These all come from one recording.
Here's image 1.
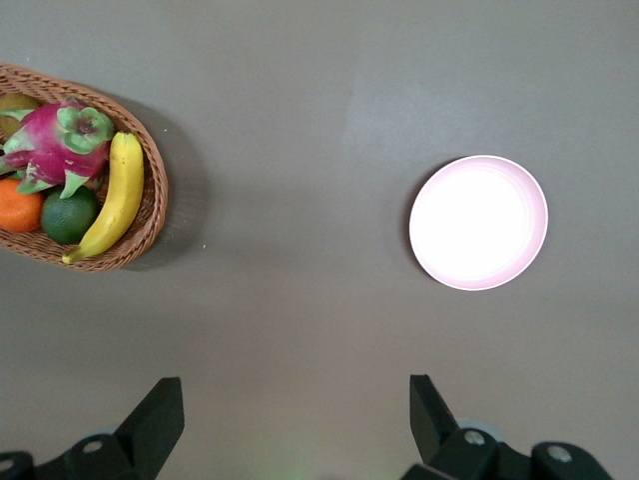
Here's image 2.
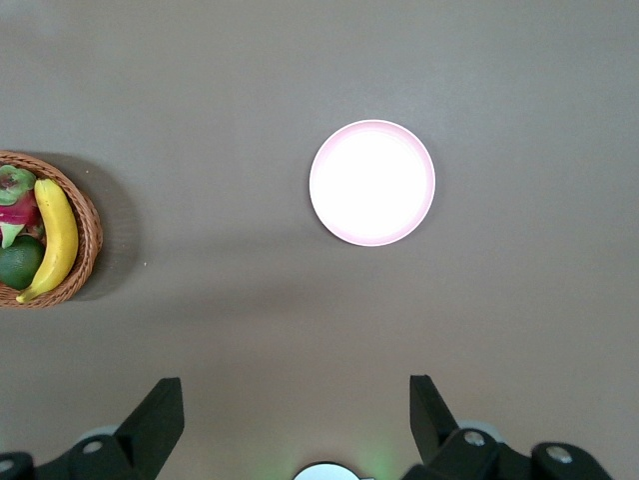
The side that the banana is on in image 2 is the left.
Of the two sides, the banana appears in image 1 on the left.
